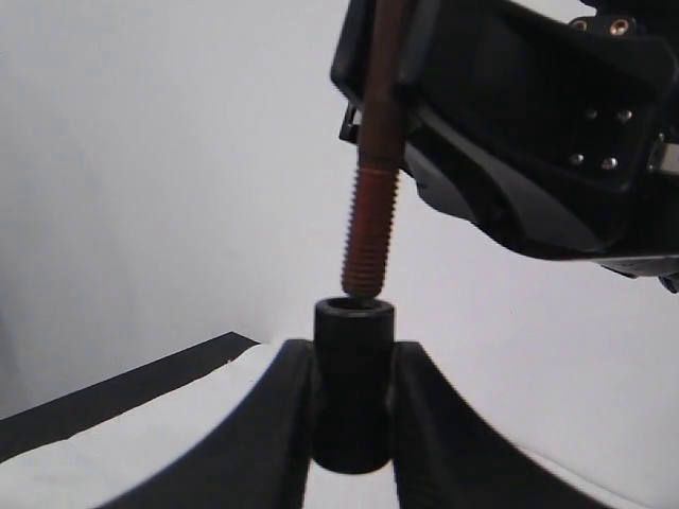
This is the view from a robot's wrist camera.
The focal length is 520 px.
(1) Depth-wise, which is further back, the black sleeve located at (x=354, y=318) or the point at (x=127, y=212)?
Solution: The point at (x=127, y=212).
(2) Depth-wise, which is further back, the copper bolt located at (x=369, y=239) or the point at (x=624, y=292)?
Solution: The point at (x=624, y=292).
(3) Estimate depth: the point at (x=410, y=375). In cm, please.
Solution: 9.7 cm.
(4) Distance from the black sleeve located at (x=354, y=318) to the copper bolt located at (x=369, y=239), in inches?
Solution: 0.6 in.
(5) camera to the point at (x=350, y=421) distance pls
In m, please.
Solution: 0.102 m.
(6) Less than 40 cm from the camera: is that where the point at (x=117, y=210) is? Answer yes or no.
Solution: No.
